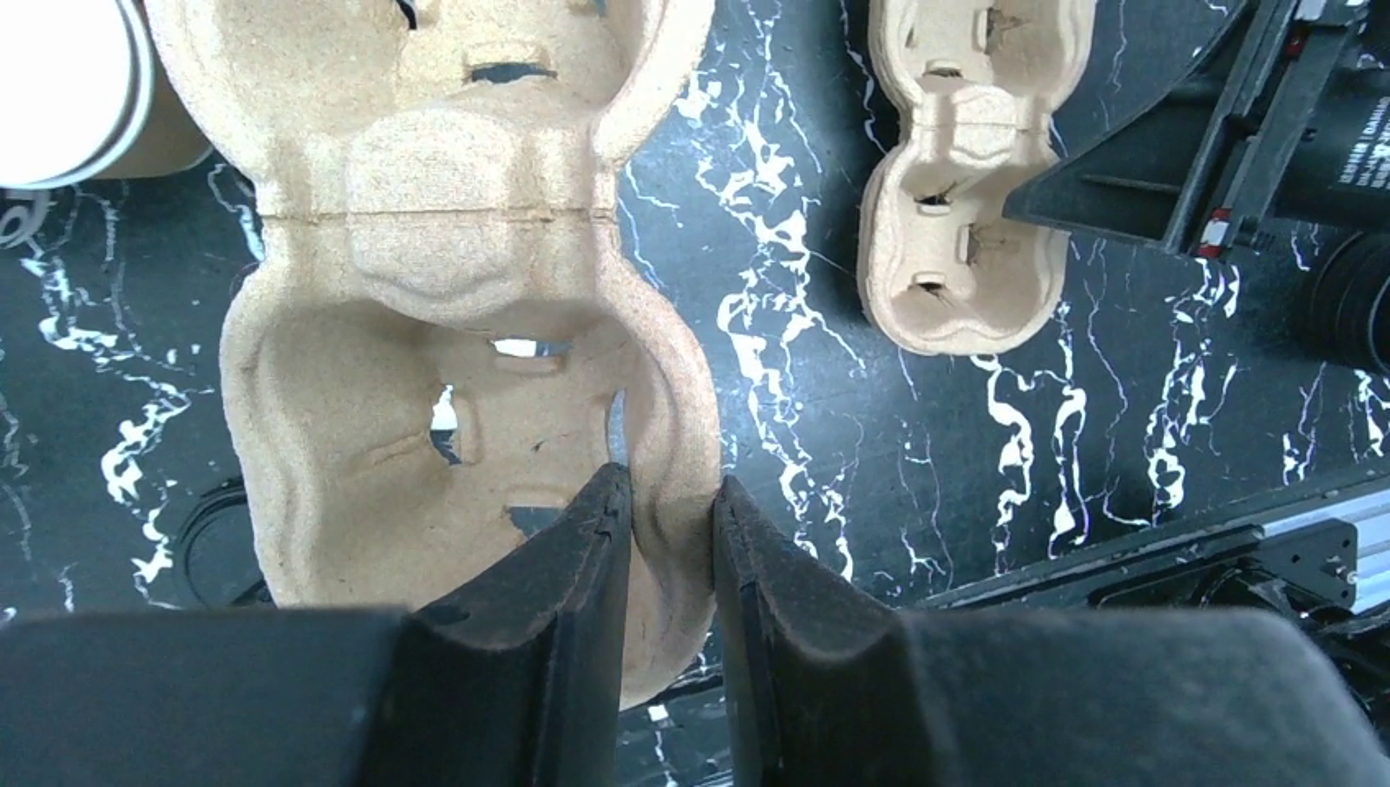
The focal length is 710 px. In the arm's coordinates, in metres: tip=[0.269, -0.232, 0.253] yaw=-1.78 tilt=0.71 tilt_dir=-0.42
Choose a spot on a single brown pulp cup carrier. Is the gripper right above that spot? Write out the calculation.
Single brown pulp cup carrier: pixel (459, 294)
Where the gripper would land: (670, 484)
Gap right in the picture ≈ -0.039 m
Gap up in the picture ≈ 0.040 m
Picture right, in the arm's axes = (cos(yaw), sin(yaw)) = (cos(-1.78), sin(-1.78)) = (-0.208, -0.978)
Picture up, in the arm's axes = (-sin(yaw), cos(yaw)) = (0.978, -0.208)
Move = gap right × picture right + gap up × picture up = -0.039 × (-0.208, -0.978) + 0.040 × (0.978, -0.208) = (0.047, 0.030) m
Goal = tip + move = (0.269, -0.232) + (0.047, 0.030) = (0.316, -0.202) m
Length of the move = √(0.047² + 0.030²) = 0.056 m
Lined up (within 0.02 m)? 0.056 ≥ 0.02, so no
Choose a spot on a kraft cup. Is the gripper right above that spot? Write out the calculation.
Kraft cup: pixel (64, 82)
Where the gripper would land: (670, 484)
Gap right in the picture ≈ -0.175 m
Gap up in the picture ≈ 0.103 m
Picture right, in the arm's axes = (cos(yaw), sin(yaw)) = (cos(-1.78), sin(-1.78)) = (-0.208, -0.978)
Picture up, in the arm's axes = (-sin(yaw), cos(yaw)) = (0.978, -0.208)
Move = gap right × picture right + gap up × picture up = -0.175 × (-0.208, -0.978) + 0.103 × (0.978, -0.208) = (0.137, 0.150) m
Goal = tip + move = (0.269, -0.232) + (0.137, 0.150) = (0.406, -0.082) m
Length of the move = √(0.137² + 0.150²) = 0.203 m
Lined up (within 0.02 m)? 0.203 ≥ 0.02, so no
